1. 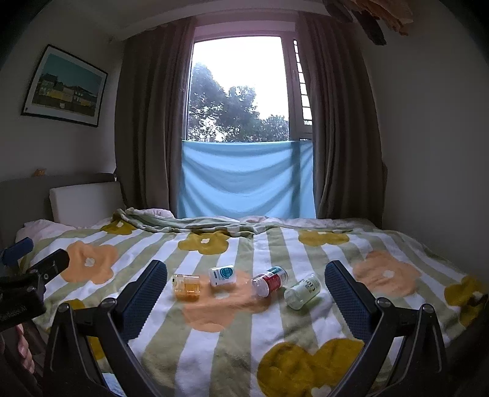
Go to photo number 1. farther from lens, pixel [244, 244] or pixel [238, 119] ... pixel [238, 119]
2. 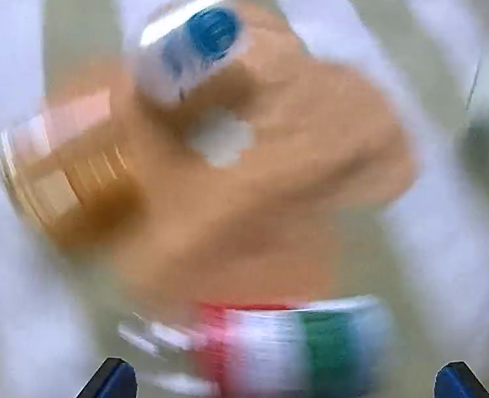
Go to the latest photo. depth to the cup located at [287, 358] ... 18.8 cm
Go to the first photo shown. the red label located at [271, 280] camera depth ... 49.0 cm
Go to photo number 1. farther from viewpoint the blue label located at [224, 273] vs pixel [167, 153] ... pixel [167, 153]
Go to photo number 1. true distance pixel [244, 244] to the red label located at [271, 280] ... 37.5 cm
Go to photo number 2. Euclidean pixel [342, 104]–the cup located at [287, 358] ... 22.1 cm
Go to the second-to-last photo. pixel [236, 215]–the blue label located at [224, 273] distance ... 95.5 cm
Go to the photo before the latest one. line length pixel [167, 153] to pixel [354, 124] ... 136.3 cm
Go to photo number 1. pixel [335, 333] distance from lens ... 30.9 cm
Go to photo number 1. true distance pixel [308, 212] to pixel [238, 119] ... 92.5 cm
